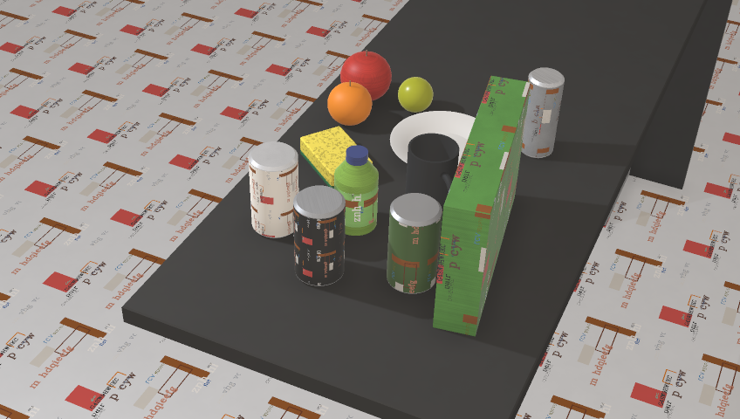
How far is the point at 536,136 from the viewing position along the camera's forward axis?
1.617 metres

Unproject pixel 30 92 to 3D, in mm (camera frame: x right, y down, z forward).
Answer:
(-1066, -366, 3372)

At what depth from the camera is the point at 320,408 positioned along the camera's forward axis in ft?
7.877

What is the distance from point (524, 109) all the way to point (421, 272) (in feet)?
0.841

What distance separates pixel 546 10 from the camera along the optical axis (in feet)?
6.625

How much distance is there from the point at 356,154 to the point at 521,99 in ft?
0.752

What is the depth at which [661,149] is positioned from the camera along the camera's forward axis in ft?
9.931

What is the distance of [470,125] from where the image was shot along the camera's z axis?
1685mm

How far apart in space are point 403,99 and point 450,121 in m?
0.083

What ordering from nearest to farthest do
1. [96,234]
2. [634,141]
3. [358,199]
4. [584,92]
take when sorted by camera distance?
[358,199] < [634,141] < [584,92] < [96,234]

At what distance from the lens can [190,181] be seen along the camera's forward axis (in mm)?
3041

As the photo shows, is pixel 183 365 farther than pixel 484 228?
Yes

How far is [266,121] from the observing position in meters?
3.284

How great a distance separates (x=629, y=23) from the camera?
1.989m

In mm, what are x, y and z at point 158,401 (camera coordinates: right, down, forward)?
(-474, 431, 2404)

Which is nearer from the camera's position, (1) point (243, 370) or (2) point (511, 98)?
(2) point (511, 98)

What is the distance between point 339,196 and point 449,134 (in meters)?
0.375
